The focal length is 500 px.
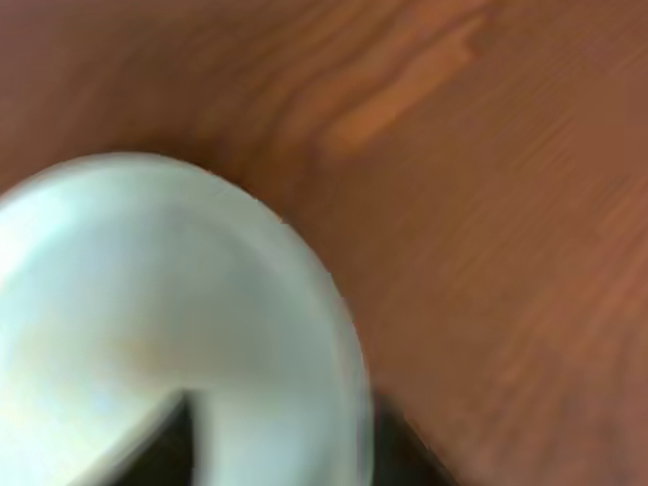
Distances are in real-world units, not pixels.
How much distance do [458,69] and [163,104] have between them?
0.485ft

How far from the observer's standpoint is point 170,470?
0.216 ft

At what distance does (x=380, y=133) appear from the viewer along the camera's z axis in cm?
24.2

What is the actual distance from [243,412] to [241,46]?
178 mm

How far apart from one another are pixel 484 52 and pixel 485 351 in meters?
0.150

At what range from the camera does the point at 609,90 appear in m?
0.258

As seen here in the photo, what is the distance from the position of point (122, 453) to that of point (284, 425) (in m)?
0.065

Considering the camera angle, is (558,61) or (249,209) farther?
(558,61)

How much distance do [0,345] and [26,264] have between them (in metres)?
0.035

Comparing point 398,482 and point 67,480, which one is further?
point 67,480

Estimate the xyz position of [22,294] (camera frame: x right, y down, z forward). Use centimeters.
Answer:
(-12.7, 2.2, 19.6)

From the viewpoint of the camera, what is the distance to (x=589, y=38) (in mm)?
266

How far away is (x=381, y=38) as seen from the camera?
0.259 metres

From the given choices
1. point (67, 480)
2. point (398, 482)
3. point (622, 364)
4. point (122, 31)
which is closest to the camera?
point (398, 482)

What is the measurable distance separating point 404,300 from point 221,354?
0.082m

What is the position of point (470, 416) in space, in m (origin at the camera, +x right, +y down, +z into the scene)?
(0.059, 0.071, 0.206)

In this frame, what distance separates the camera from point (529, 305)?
8.74 inches

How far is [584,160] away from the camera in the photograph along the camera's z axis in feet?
0.804

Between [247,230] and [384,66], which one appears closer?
[247,230]

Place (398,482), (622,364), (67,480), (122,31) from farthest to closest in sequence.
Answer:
(122,31), (622,364), (67,480), (398,482)

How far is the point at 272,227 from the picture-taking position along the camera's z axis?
0.218 metres

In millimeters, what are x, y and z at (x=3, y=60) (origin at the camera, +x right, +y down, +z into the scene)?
(-165, -95, 241)

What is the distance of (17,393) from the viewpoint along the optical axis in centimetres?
18.9
